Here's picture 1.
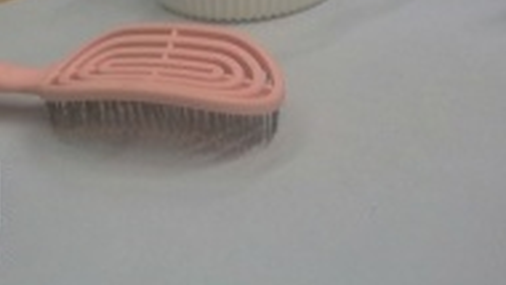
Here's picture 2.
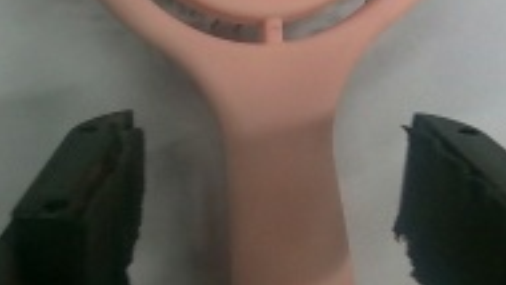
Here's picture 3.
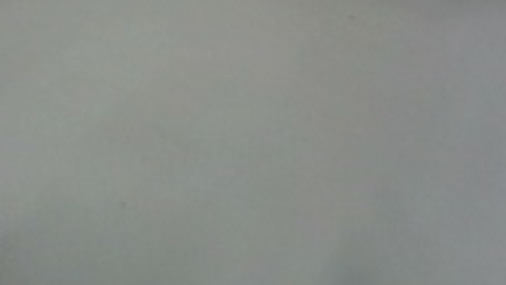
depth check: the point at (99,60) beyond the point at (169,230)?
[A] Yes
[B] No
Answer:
A
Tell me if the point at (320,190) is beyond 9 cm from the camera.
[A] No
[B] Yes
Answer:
B
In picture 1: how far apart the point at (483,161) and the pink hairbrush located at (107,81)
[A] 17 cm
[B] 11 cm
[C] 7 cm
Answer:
A
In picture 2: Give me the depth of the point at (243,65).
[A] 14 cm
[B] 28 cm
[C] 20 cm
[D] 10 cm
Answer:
D
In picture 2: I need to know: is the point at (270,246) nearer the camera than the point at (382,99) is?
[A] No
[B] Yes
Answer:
B
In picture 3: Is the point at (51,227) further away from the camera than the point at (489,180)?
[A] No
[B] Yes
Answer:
A
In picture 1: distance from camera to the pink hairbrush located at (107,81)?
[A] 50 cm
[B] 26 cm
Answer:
B
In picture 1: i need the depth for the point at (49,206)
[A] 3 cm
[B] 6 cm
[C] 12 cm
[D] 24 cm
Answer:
D
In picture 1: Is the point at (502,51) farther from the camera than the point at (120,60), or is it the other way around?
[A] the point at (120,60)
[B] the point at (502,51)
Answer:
B
